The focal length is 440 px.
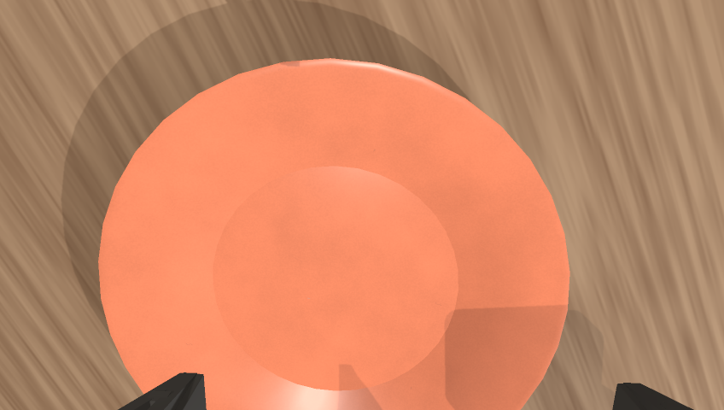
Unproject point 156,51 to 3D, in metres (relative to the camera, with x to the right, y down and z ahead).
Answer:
(-0.084, -0.063, 0.179)

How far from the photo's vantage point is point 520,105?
182mm

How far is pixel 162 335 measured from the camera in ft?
0.66

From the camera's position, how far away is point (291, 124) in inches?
6.85

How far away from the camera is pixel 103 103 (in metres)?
0.19

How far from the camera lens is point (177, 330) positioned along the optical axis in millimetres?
202

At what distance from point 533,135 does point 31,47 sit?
21.1 centimetres

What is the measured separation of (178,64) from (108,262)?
0.288 feet

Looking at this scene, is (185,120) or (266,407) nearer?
(185,120)

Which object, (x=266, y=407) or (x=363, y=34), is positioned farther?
(x=266, y=407)

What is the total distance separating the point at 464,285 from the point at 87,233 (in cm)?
17.5

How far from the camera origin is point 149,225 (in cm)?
18.4

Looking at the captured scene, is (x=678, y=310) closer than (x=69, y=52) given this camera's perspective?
No

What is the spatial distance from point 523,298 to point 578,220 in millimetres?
43

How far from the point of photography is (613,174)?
0.19m

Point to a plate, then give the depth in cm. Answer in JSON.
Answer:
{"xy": [335, 247], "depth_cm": 19.7}

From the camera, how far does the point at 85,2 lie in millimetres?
175

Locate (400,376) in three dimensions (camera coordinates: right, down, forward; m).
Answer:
(0.019, 0.084, 0.214)
